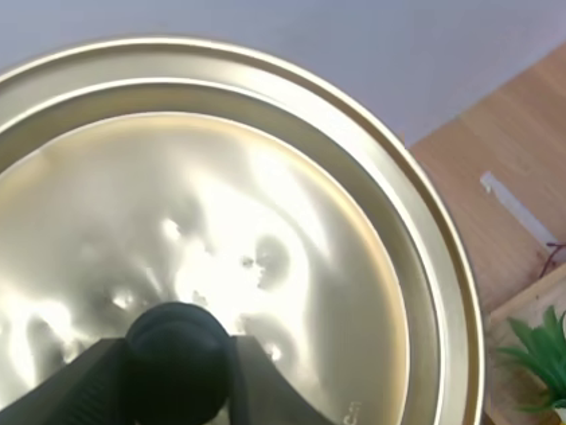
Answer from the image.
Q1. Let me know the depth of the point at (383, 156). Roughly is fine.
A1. Somewhere near 155 mm.

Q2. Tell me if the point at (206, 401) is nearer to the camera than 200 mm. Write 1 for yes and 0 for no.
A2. 1

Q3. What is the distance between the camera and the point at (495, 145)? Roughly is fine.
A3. Maybe 452 mm.

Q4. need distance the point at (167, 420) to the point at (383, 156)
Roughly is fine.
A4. My estimate is 93 mm.

